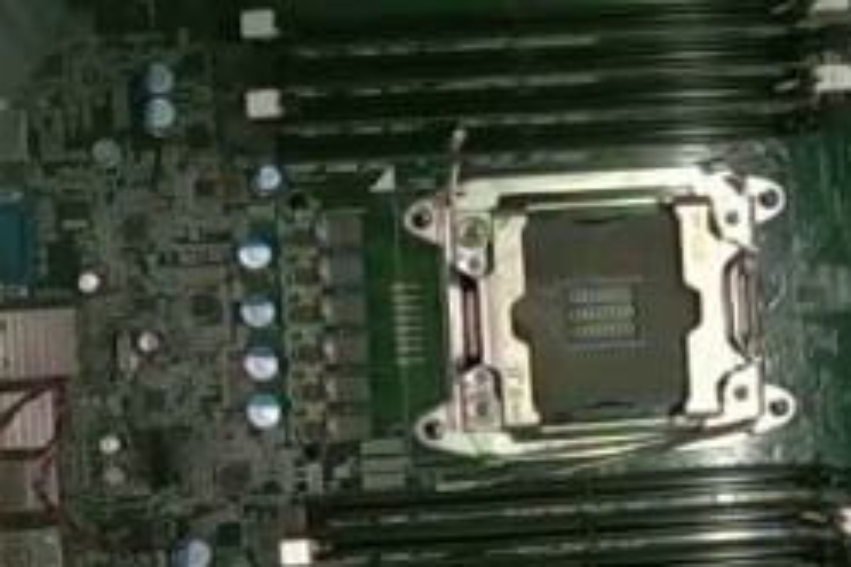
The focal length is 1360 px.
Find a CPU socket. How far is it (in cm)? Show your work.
Pixel: (602, 307)
Edge pixels: (449, 320), (757, 305)
Size in pixels = √((757 − 449)² + (320 − 305)²) = 308 px
True size ≈ 8.3 cm
Depth = focal length × true size / size in pixels = 1360 × 8.3 / 308 = 36.6 cm
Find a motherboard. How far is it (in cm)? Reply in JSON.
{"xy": [571, 383], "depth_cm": 35.9}
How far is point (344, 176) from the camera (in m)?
0.36
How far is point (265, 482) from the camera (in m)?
0.36
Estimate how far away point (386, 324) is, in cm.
35.9
